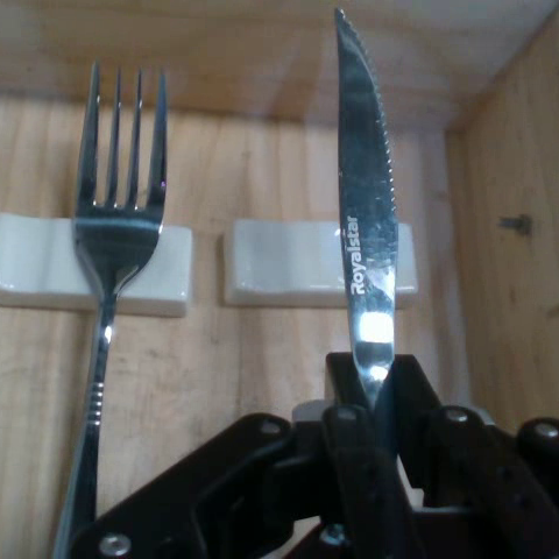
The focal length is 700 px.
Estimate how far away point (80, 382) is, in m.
0.26
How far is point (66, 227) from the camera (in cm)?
26.0
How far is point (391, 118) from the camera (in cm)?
30.8
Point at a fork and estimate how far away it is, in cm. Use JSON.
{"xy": [112, 268], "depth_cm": 25.2}
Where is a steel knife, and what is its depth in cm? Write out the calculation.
Position in the image: (363, 233)
Endpoints: (340, 208), (395, 207)
Apparent size = √((395 - 340)² + (208 - 207)²) = 55 px
Real size ≈ 1.4 cm
Depth = focal length · real size / apparent size = 700 · 1.4 / 55 = 17.8 cm
